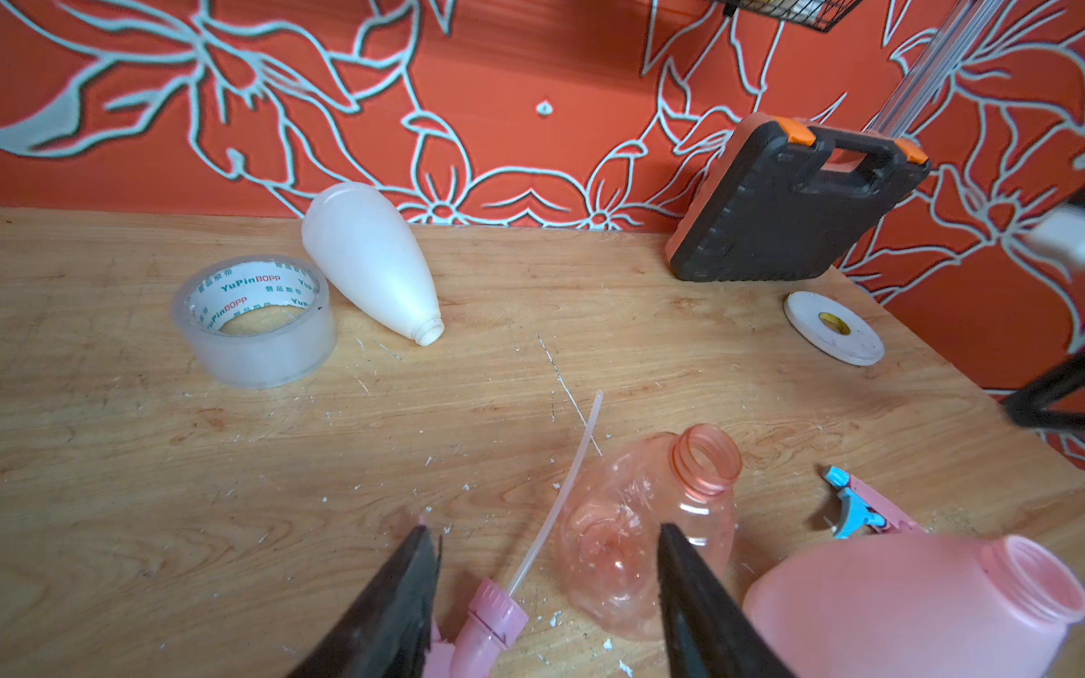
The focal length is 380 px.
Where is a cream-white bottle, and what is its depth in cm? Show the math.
Location: (371, 258)
Edge pixels: (321, 192), (436, 339)
Apparent size = sqrt((436 - 321)**2 + (339 - 192)**2) = 187 px
Actual size ~ 14.9 cm
Depth = focal length * actual size / apparent size = 380 * 14.9 / 187 = 30.3 cm
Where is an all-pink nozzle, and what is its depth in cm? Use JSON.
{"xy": [487, 622], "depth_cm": 18.8}
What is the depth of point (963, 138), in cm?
56.4
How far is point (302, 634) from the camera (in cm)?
18.8
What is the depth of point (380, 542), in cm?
22.3
